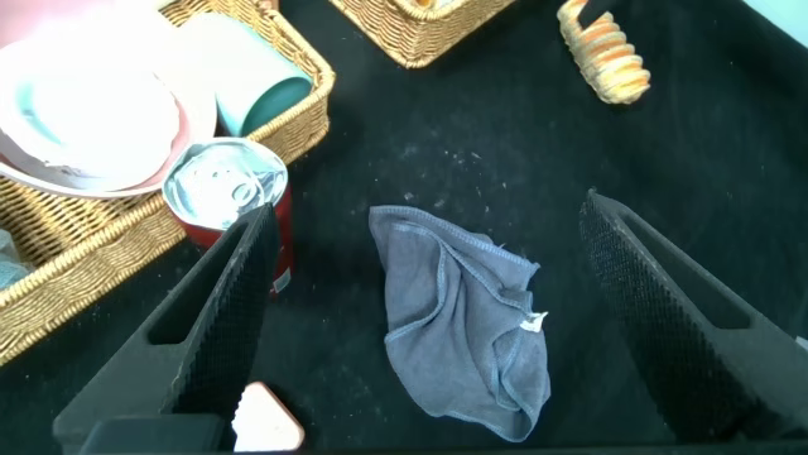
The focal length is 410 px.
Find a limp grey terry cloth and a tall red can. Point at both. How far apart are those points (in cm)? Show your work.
Limp grey terry cloth: pixel (463, 340), depth ≈ 30.6 cm
Tall red can: pixel (229, 175), depth ≈ 20.0 cm
Gap in the image plane ≈ 17.3 cm
Depth gap = 30.6 − 20.0 = 10.6 cm
Straight-line distance = √(gap in the image plane² + depth gap²) = √(17.3² + 10.6²) = 20.3 cm
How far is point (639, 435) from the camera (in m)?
0.340
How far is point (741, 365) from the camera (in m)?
0.067
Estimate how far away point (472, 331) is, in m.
0.305
